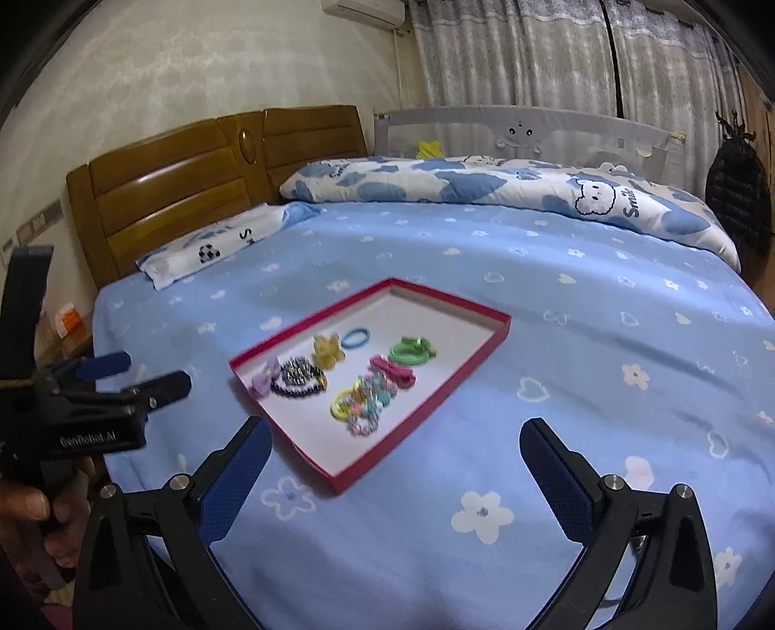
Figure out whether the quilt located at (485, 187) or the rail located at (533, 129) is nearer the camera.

quilt

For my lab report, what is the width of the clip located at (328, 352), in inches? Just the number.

1.4

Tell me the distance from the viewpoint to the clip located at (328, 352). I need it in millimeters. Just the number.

333

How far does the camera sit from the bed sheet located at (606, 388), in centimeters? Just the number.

26.4

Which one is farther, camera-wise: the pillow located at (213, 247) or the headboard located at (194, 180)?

headboard

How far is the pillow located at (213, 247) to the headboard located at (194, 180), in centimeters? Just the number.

50.9

